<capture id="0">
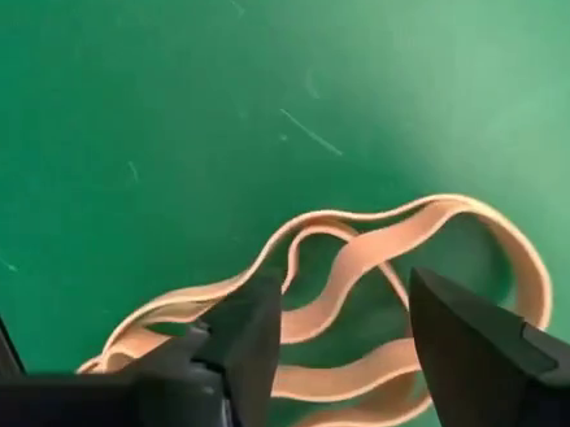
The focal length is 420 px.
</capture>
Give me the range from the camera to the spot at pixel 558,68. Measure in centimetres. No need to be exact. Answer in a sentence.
The camera is separated from the spot at pixel 558,68 by 12 cm.
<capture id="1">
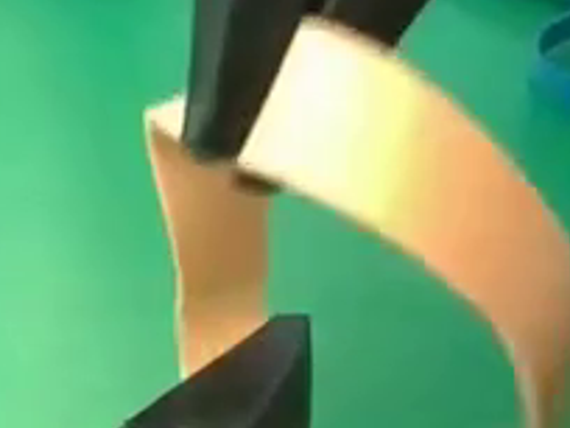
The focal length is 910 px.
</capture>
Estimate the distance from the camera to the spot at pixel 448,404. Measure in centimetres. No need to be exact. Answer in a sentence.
The camera's distance to the spot at pixel 448,404 comes out to 27 cm.
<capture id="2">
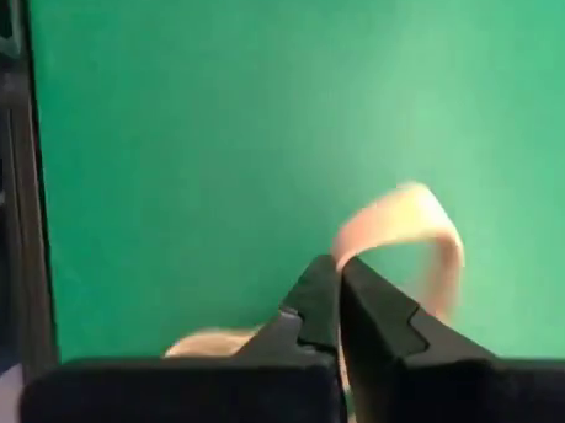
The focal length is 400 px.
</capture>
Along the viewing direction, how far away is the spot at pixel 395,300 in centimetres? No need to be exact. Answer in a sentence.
The camera's distance to the spot at pixel 395,300 comes out to 8 cm.
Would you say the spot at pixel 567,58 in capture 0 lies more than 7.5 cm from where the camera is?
Yes
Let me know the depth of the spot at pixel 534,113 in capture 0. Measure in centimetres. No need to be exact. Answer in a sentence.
Looking through the camera, the spot at pixel 534,113 in capture 0 is about 13 cm away.
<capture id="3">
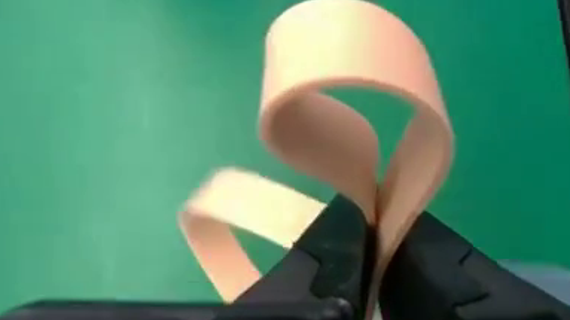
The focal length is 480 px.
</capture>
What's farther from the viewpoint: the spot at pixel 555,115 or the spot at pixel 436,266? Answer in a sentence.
Checking the spot at pixel 555,115 against the spot at pixel 436,266, the farther from the camera turns out to be the spot at pixel 555,115.
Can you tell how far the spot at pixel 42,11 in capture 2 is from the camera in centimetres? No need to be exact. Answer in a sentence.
The camera's distance to the spot at pixel 42,11 in capture 2 comes out to 22 cm.
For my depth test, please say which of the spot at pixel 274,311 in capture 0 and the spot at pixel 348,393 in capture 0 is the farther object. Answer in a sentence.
Of the spot at pixel 274,311 in capture 0 and the spot at pixel 348,393 in capture 0, the more distant from the viewpoint is the spot at pixel 348,393 in capture 0.
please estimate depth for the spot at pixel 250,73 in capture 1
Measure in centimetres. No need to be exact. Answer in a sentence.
The depth of the spot at pixel 250,73 in capture 1 is 9 cm.
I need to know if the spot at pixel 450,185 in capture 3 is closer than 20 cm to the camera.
No
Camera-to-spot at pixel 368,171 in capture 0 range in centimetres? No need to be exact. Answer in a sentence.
The camera's distance to the spot at pixel 368,171 in capture 0 comes out to 14 cm.
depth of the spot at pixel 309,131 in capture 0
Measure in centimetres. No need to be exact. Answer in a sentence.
The z-distance from the camera to the spot at pixel 309,131 in capture 0 is 14 cm.
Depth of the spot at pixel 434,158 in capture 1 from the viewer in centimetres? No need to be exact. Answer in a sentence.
The spot at pixel 434,158 in capture 1 appears at a camera distance of 9 cm.
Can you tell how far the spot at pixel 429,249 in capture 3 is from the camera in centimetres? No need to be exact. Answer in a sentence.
The distance between the lens and the spot at pixel 429,249 in capture 3 is 7 cm.
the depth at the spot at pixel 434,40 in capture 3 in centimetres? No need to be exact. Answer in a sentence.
By my estimate, the spot at pixel 434,40 in capture 3 is 34 cm from the camera.
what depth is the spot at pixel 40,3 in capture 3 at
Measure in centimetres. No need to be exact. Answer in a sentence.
The distance between the lens and the spot at pixel 40,3 in capture 3 is 32 cm.
